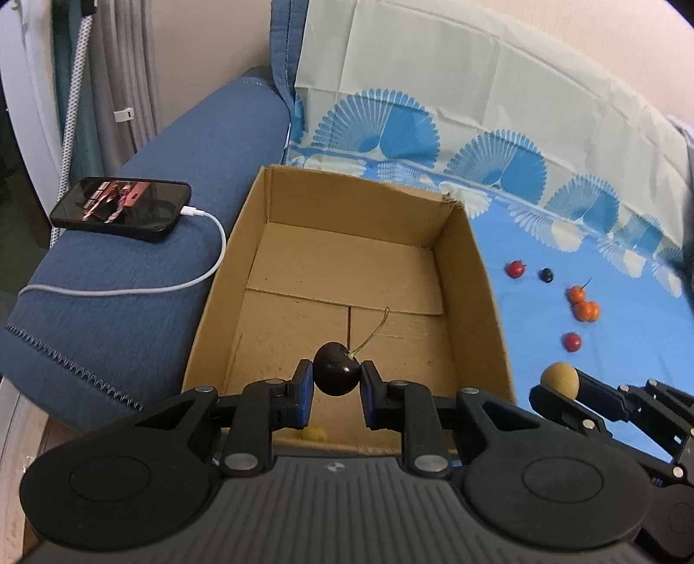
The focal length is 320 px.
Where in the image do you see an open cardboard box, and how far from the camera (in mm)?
[347, 260], 450 mm

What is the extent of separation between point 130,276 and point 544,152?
0.803 meters

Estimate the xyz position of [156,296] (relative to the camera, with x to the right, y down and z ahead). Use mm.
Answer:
(-152, 6, 240)

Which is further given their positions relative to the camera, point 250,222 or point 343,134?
point 343,134

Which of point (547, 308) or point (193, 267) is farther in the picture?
point (547, 308)

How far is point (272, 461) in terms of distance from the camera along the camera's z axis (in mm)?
61

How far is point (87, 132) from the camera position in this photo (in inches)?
19.91

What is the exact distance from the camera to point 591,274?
571 mm

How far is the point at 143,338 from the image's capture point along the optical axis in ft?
0.729

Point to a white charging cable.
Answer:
(130, 292)

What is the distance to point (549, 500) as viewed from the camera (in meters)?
0.041

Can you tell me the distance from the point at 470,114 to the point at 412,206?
0.330 m

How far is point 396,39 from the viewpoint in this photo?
48.1 centimetres

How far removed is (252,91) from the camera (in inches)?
20.56

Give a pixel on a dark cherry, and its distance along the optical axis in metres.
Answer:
[337,368], 0.138 metres

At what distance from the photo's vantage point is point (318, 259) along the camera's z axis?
17.46 inches

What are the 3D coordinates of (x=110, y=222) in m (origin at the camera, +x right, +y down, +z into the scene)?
(-0.212, -0.062, 0.242)

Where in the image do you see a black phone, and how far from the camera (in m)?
[124, 208], 0.255 m

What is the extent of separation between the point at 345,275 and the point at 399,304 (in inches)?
3.25

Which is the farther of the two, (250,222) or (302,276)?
(302,276)

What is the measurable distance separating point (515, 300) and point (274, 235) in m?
0.405
